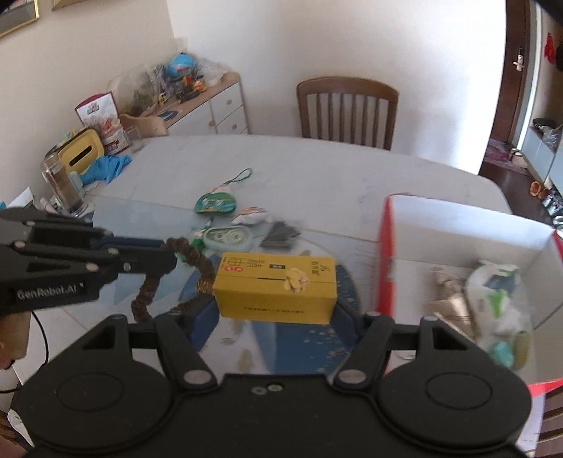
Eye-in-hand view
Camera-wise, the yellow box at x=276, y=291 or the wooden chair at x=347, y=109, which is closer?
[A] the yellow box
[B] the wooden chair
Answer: [A]
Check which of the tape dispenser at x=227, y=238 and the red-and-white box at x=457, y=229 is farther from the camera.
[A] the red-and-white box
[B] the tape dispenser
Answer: [B]
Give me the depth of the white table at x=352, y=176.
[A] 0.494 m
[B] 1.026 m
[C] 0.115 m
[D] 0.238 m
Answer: [A]
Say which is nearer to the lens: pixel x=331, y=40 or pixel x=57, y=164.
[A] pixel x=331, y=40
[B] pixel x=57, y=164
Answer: [B]
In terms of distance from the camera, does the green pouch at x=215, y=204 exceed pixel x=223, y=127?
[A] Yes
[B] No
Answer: [B]
